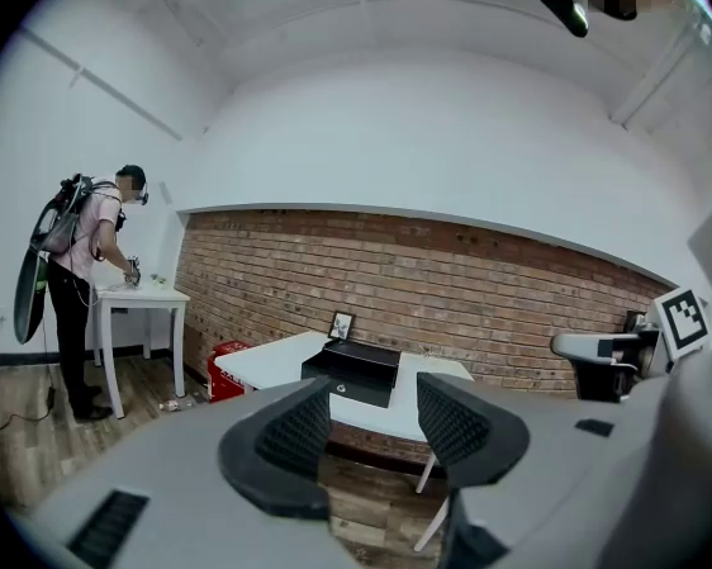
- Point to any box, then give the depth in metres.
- (357,371), 0.566m
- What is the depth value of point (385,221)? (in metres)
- about 0.984m
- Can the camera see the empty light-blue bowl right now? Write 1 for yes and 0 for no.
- 0
